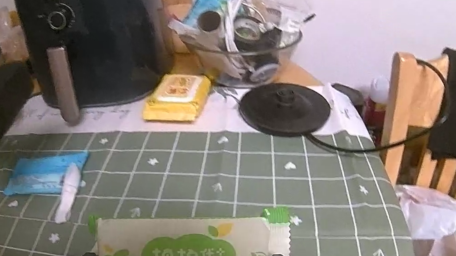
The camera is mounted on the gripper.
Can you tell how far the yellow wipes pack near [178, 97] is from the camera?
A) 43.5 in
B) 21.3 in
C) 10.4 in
B
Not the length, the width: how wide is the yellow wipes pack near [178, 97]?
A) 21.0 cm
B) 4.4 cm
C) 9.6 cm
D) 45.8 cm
C
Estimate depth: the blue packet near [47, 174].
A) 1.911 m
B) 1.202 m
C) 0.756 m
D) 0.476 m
D
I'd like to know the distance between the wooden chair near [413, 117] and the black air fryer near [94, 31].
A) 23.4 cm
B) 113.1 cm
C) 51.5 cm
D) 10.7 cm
C
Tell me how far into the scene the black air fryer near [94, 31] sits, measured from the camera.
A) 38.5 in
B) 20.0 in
B
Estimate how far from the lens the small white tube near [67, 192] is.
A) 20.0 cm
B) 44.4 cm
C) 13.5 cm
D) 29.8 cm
B
